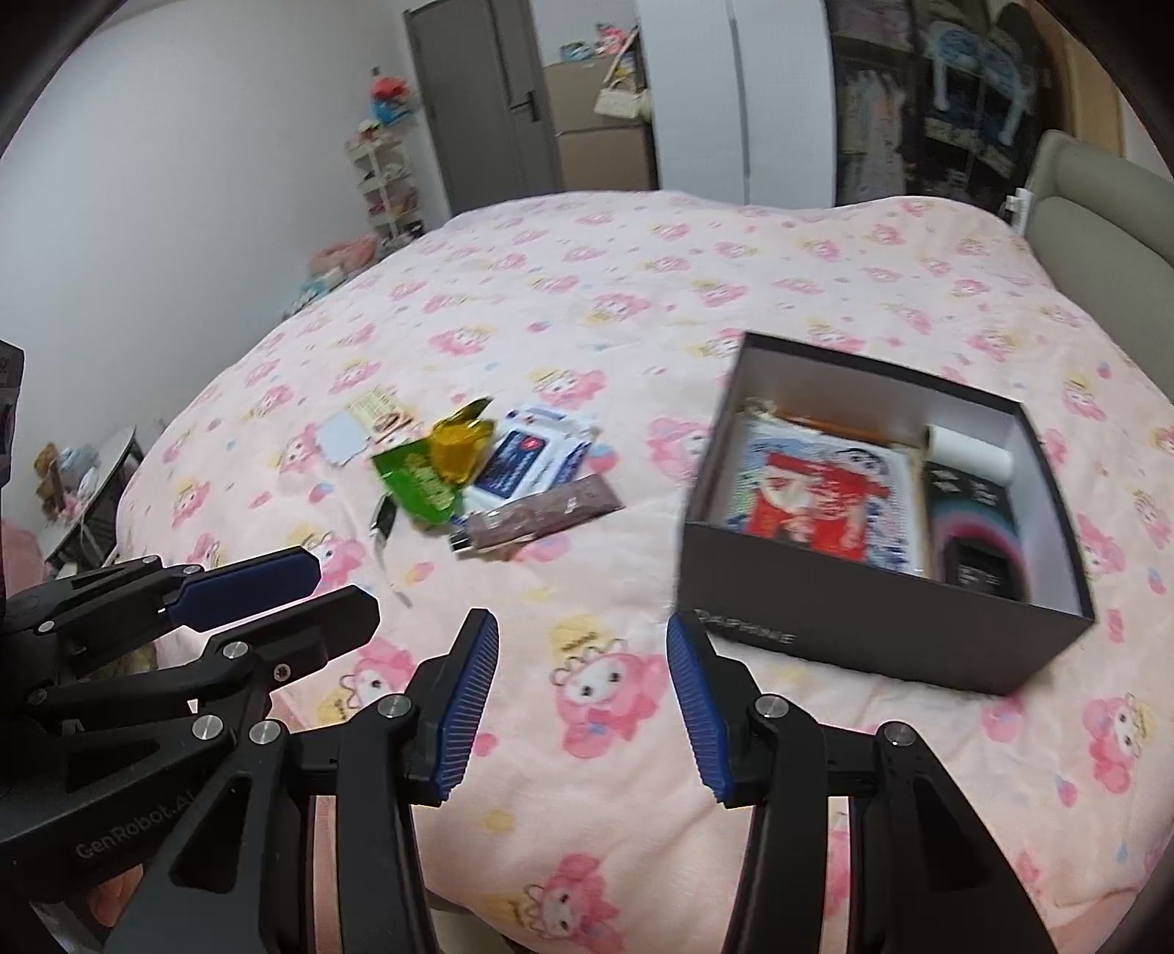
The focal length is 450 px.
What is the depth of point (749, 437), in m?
0.37
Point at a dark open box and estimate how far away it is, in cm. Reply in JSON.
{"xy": [844, 618], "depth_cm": 22.8}
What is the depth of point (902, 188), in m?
1.16
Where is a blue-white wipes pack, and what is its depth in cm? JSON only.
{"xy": [524, 454], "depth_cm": 42.3}
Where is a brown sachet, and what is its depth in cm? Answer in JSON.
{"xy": [541, 516], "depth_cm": 36.9}
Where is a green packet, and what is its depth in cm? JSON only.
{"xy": [420, 482], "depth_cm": 41.9}
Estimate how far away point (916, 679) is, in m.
0.23
